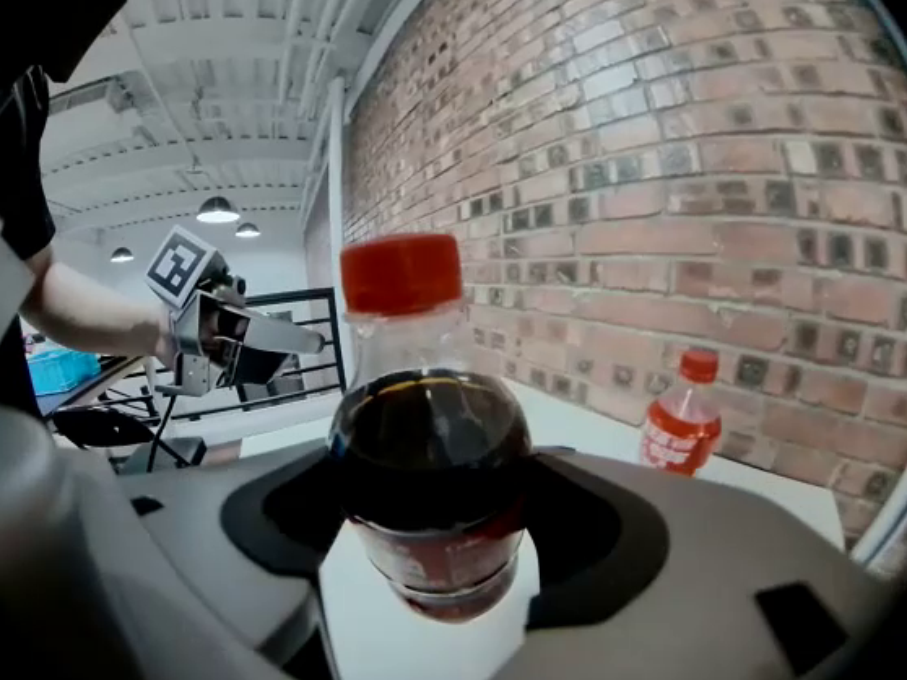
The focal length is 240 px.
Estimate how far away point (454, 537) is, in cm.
7.4
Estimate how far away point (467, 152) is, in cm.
62.1
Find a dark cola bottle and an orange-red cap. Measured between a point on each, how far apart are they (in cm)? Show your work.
Dark cola bottle: pixel (429, 440), depth ≈ 7.5 cm
Orange-red cap: pixel (394, 274), depth ≈ 7.1 cm
Gap in the image plane ≈ 5.4 cm
Depth gap = 7.5 - 7.1 = 0.4 cm
Straight-line distance = √(gap in the image plane² + depth gap²) = √(5.4² + 0.4²) = 5.4 cm
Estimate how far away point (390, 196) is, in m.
1.067
